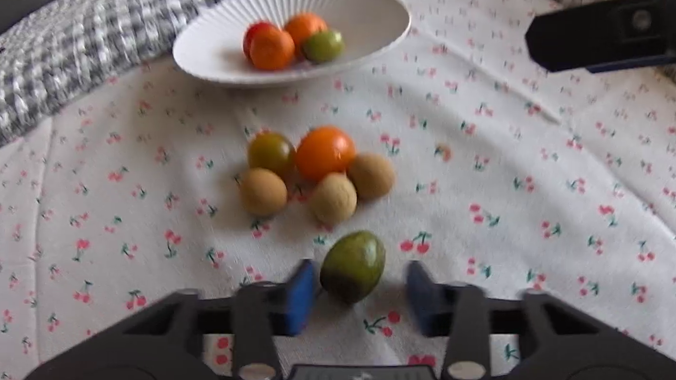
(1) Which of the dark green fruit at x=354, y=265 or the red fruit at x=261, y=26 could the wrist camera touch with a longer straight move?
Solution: The red fruit.
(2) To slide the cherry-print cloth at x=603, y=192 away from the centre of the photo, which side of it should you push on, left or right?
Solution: Left.
